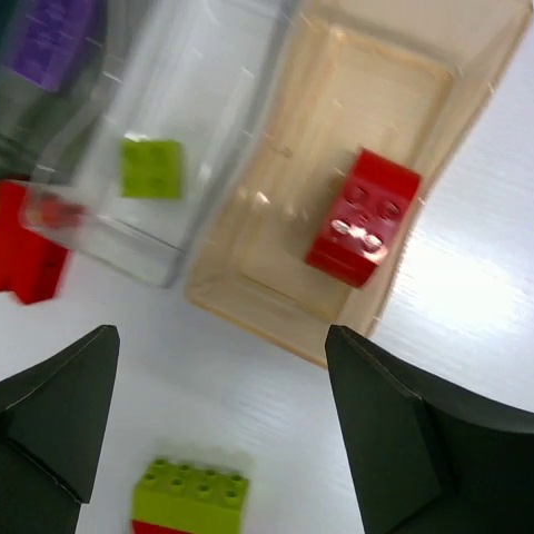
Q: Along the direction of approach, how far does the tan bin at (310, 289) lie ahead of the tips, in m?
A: 0.073
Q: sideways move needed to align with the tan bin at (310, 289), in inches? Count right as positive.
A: +1.9
